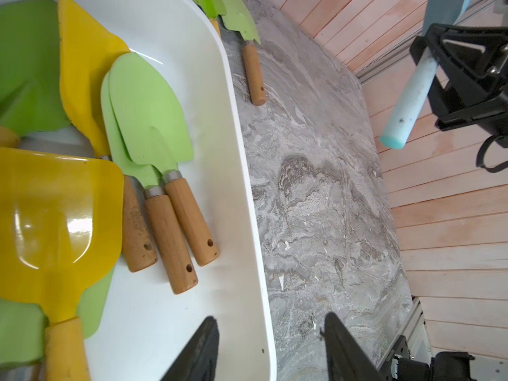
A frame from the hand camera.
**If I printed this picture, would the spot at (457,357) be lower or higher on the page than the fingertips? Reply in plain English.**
In the picture, the spot at (457,357) appears lower than the fingertips.

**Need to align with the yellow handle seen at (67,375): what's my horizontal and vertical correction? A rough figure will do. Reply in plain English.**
Translate 12 cm left and 6 cm down.

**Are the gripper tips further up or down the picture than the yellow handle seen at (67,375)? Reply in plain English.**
The gripper tips are further up in the picture.

